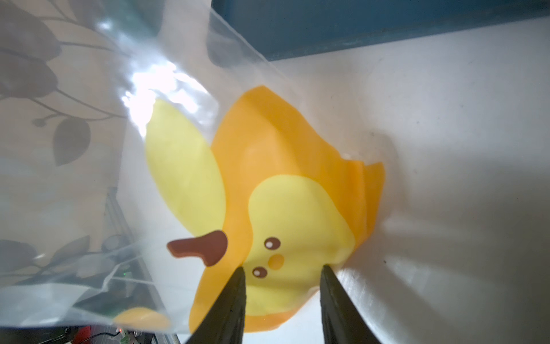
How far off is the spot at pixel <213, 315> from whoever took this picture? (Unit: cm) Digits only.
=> 6.6
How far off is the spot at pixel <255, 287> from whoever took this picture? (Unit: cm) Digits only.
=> 9.5
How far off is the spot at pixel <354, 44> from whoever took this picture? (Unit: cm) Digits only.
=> 10.6
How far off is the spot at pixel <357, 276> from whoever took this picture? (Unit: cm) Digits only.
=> 10.6
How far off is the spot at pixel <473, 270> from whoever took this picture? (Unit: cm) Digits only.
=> 7.8
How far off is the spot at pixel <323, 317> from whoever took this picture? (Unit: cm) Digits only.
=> 8.9
